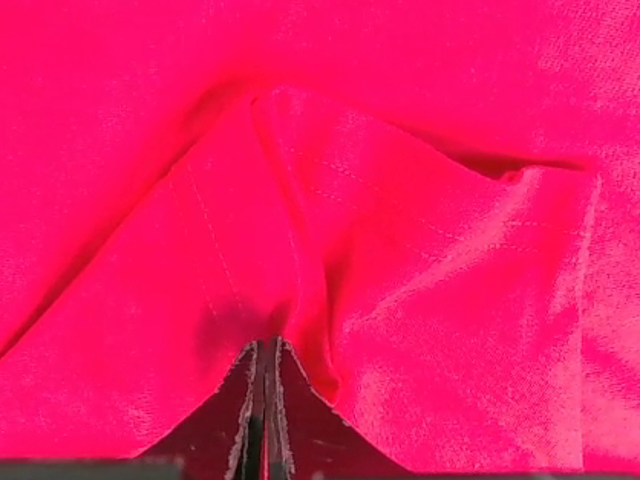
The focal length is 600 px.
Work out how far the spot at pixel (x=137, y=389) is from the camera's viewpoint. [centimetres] I'd estimate 15.3 cm.
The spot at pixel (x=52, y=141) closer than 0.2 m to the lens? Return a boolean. True
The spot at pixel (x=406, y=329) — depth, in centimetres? The camera is 15.9 cm from the spot at pixel (x=406, y=329).
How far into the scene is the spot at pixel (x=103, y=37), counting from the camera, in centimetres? I'd say 13.3 cm.
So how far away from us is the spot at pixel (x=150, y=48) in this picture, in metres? Roughly 0.135 m from the viewpoint.
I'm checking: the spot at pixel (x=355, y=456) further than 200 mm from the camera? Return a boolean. False
